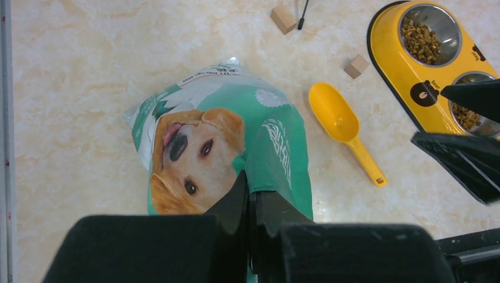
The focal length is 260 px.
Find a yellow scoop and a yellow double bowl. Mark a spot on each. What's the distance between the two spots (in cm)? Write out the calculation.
Yellow scoop: pixel (337, 118), depth: about 47.9 cm
Yellow double bowl: pixel (417, 79), depth: about 49.7 cm
Offset across the image: about 18.2 cm
Depth offset = 49.7 - 47.9 = 1.8 cm
Distance = sqrt(offset across the image^2 + depth offset^2) = sqrt(18.2^2 + 1.8^2) = 18.3 cm
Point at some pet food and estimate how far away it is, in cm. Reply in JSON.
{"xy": [422, 44], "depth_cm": 53.8}
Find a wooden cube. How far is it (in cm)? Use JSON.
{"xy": [357, 67], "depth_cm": 49.8}
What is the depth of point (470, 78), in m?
0.52
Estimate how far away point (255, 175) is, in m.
0.12
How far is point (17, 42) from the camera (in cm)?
45.7
